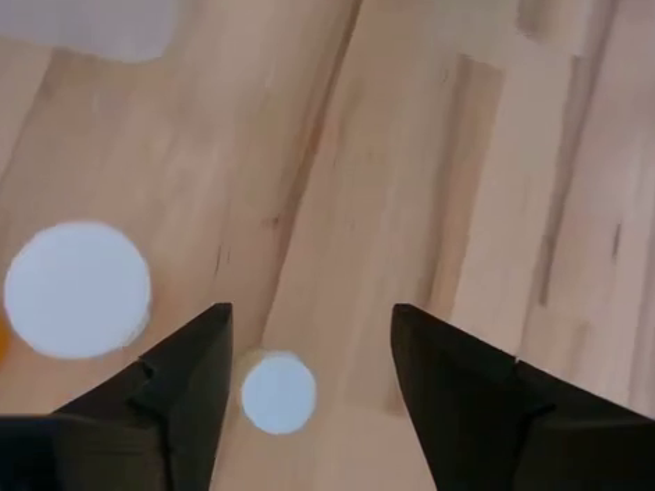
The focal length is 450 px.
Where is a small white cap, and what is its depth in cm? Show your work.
Location: (278, 394)
Endpoints: (275, 351), (275, 434)
Size in pixels = 434 - 351 = 83 px
Actual size ≈ 2.8 cm
Distance = focal length × actual size / size in pixels = 450 × 2.8 / 83 = 15.2 cm
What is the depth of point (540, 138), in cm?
25.4
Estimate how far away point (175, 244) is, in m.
0.216
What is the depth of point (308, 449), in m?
0.213
